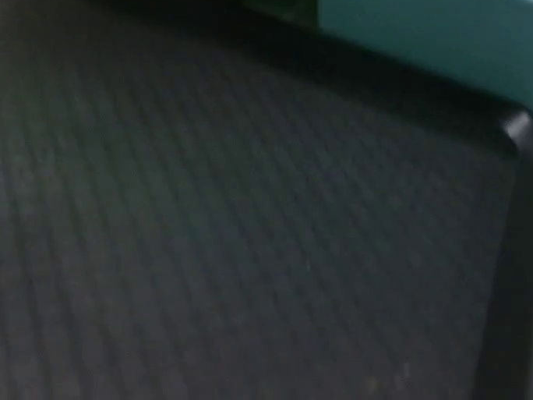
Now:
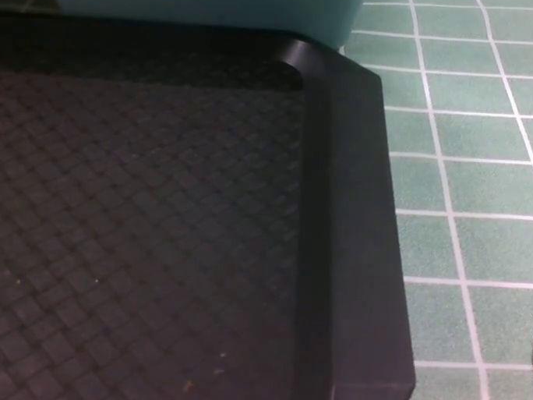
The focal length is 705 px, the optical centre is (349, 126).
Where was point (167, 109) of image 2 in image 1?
[391, 138]
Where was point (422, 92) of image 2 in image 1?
out of view
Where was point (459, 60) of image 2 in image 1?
out of view
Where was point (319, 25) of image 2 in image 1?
out of view
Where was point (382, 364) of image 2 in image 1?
out of view
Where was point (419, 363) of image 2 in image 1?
out of view
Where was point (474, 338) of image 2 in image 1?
out of view
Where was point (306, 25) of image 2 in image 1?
out of view
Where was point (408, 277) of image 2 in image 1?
out of view
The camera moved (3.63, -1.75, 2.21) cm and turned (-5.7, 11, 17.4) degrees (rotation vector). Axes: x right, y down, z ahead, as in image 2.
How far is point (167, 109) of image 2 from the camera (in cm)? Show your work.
Same point in image 1: (391, 138)
Lens distortion: small
Without the rotation = (391, 138) rotated by (5.7, -11, -17.4) degrees = (248, 76)
Disparity in x = 248 - 167 = 81 px
Pixels from centre = 248 - 349 = -101 px
Depth = (focal length * move right - pixels from centre * move ahead) / disparity = (705 * 3.63 - (-101) * 2.21) / 81 = (2559.15 - (-223.21)) / 81 = 2782.36 / 81 = 34.4 cm
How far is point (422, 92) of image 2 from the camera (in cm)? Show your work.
Same point in image 1: out of view, so can't triangulate
Estimated depth ~ 38.1 cm
